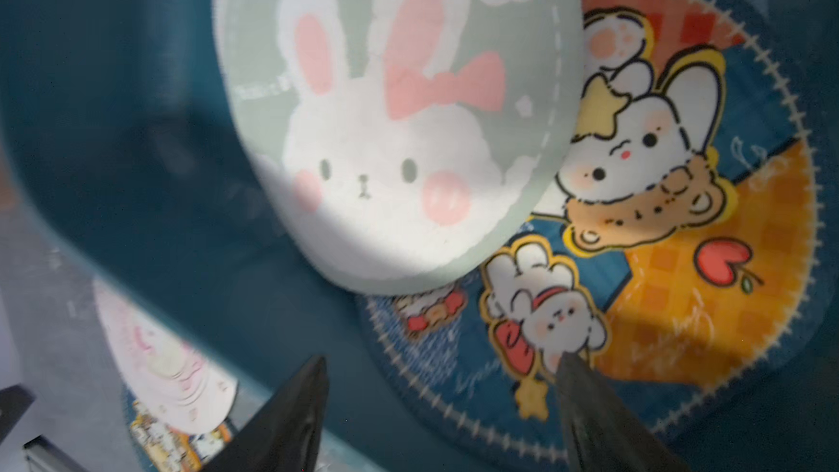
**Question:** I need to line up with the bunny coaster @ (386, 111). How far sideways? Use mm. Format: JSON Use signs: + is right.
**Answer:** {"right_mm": -21}

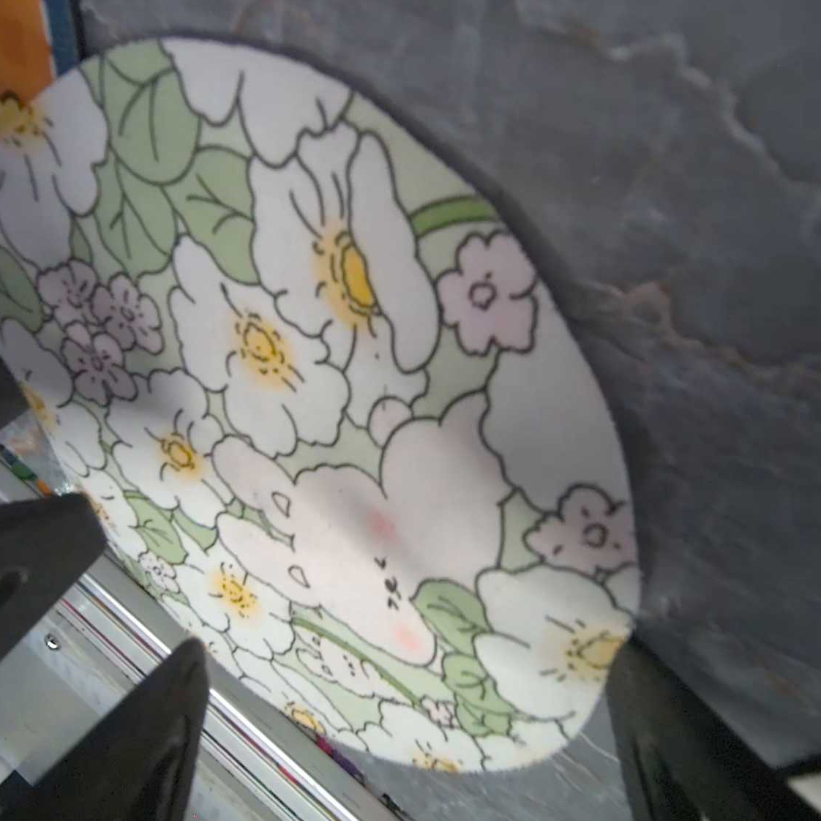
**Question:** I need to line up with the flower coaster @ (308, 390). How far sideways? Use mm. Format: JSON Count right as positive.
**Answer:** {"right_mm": -19}

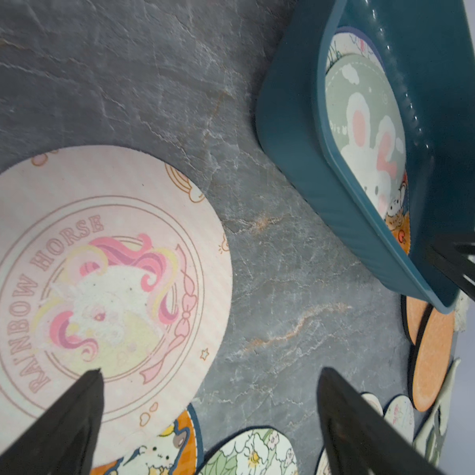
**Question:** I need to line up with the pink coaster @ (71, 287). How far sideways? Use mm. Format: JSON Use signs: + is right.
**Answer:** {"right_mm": -75}

